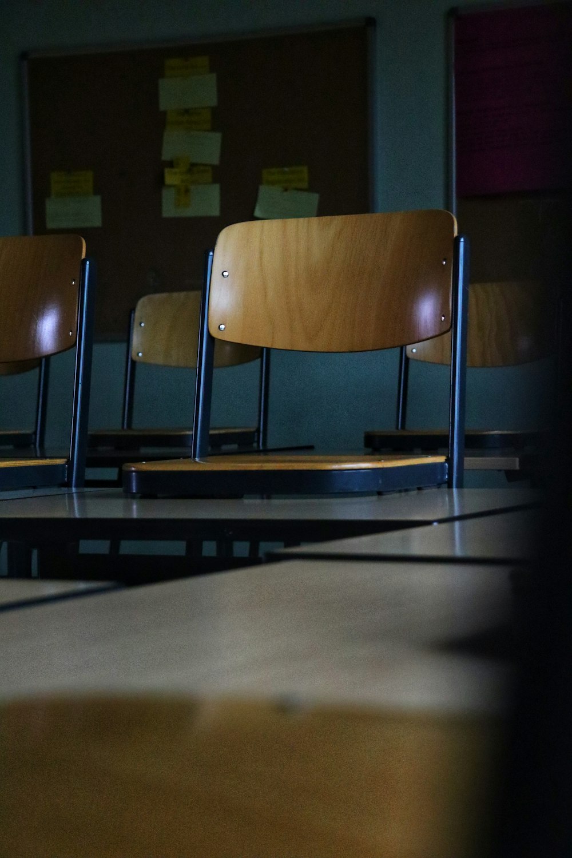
Operator: How far does the chair seat at (285, 473) lie from the point of view of this shot, in metres?
Robot: 2.30 metres
